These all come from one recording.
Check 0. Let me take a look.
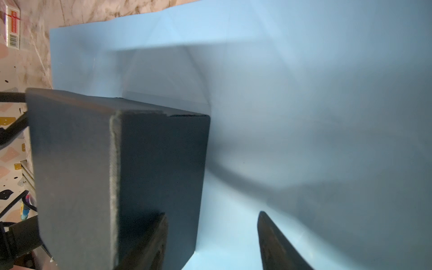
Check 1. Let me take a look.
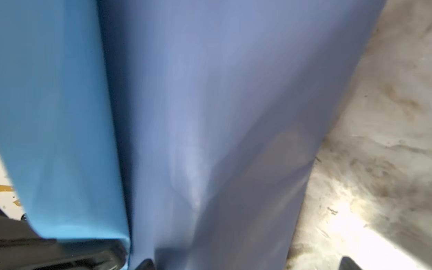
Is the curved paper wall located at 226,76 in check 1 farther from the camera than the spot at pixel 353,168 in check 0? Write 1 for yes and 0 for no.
0
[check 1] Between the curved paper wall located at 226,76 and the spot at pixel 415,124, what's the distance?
81 millimeters
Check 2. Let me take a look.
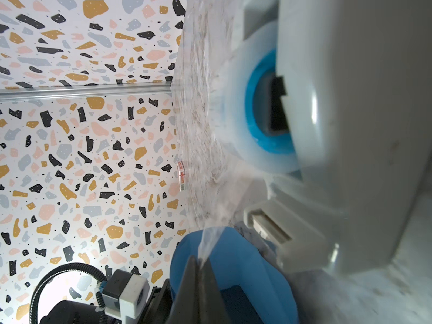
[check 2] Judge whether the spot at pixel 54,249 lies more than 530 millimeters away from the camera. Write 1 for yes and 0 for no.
1
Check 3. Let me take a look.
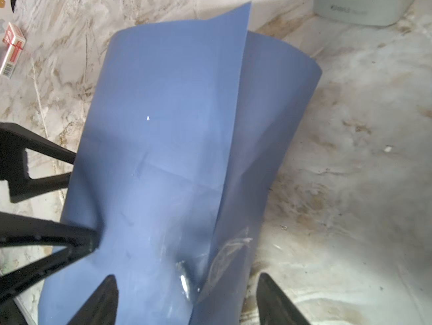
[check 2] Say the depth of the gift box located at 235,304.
220 millimeters
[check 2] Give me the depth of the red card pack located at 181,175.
628 millimeters
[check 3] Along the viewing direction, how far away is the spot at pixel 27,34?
397 millimeters
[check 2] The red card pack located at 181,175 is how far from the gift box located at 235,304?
449 millimeters
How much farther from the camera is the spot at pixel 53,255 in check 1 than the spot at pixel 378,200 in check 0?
28 millimeters
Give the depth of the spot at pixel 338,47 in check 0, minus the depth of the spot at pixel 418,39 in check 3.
-64 millimeters
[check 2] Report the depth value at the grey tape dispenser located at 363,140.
59 millimeters
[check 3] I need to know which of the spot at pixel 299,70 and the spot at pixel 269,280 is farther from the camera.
the spot at pixel 299,70
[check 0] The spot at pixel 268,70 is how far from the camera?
98 millimeters
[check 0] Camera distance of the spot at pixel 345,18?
77 millimeters
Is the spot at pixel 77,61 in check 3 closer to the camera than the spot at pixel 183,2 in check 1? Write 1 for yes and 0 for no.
0
